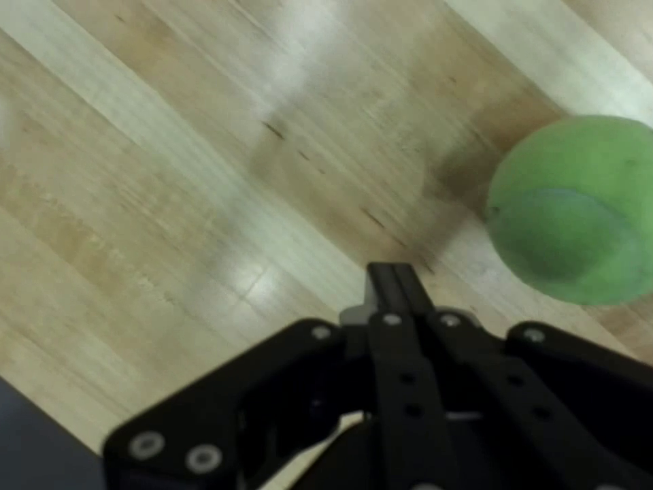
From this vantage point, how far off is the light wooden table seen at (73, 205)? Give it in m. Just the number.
0.252

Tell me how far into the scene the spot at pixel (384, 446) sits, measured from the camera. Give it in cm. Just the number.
7.7

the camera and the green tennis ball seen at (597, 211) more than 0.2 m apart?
No

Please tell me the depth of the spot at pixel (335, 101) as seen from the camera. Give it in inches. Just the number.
8.6

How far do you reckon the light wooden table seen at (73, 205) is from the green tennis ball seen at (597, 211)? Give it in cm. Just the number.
23.4

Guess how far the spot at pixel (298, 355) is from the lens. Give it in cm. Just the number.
11.0

